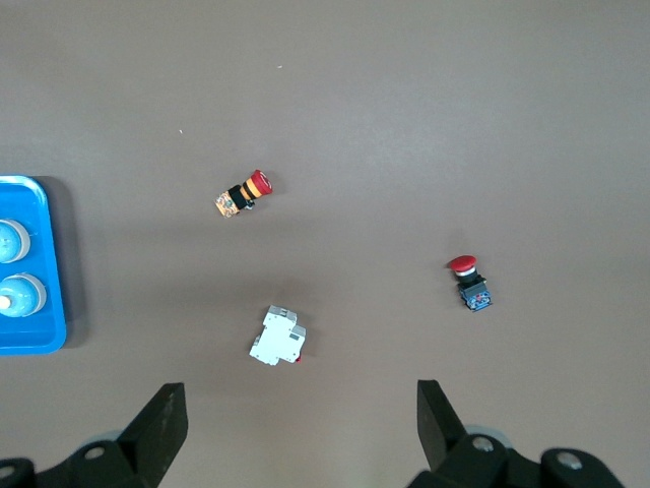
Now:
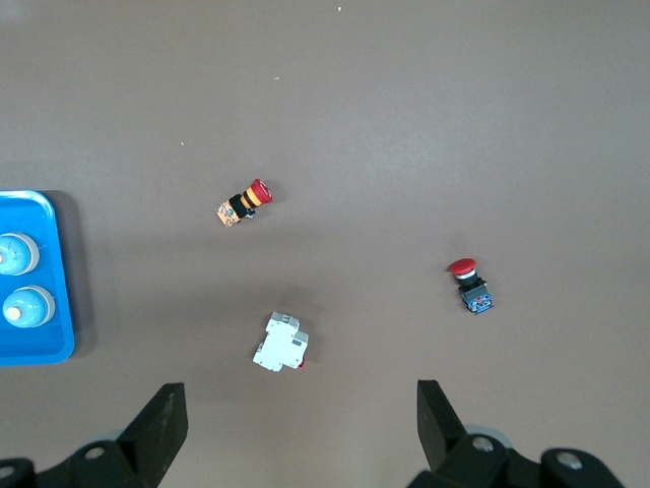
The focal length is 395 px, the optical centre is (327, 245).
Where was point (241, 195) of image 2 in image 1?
[240, 186]
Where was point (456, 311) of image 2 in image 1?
[455, 308]
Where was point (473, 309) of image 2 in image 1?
[472, 306]
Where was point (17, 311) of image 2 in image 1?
[7, 300]
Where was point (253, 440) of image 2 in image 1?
[247, 433]
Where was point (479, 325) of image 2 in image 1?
[478, 323]
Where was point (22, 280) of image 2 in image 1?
[13, 268]
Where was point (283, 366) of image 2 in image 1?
[280, 360]
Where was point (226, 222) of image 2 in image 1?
[225, 213]
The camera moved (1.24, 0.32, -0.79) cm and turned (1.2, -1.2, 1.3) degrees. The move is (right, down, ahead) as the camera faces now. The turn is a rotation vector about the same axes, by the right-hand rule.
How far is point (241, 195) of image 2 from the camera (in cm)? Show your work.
Same point in image 1: (240, 186)
Lens distortion: small
Without the rotation = (240, 186) rotated by (-1.2, 1.2, -1.3) degrees = (248, 197)
Disparity in x = 248 - 241 = 7 px, too small to triangulate
Depth by eye ~ 56.4 cm
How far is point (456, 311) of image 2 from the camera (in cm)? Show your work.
Same point in image 1: (455, 308)
Lens distortion: small
Without the rotation = (455, 308) rotated by (-1.2, 1.2, -1.3) degrees = (466, 314)
Disparity in x = 466 - 456 = 10 px
Pixels from centre = 466 - 327 = 139 px
Depth = (focal length * move right - pixels from centre * move ahead) / disparity = (395 * 1.24 - 139 * (-0.79)) / 10 = (489.8 - (-109.81)) / 10 = 599.61 / 10 = 60.0 cm
